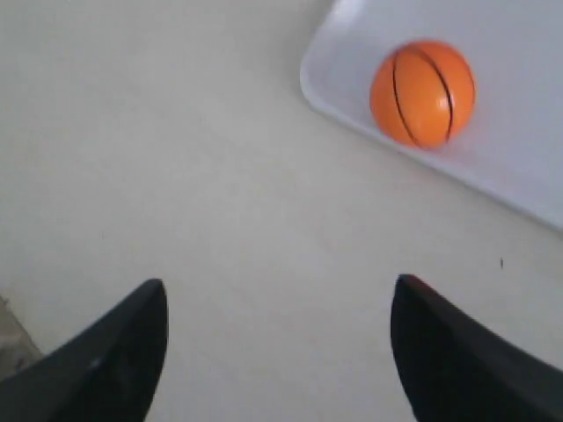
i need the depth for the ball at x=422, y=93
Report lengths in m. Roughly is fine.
0.24 m.
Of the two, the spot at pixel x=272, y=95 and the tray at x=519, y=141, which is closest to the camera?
The tray at x=519, y=141.
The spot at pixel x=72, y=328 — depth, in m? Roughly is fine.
0.39 m.
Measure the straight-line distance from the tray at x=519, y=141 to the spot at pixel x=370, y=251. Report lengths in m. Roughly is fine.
0.11 m.
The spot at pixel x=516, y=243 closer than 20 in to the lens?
Yes.
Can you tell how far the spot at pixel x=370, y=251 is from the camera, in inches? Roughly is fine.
11 in.
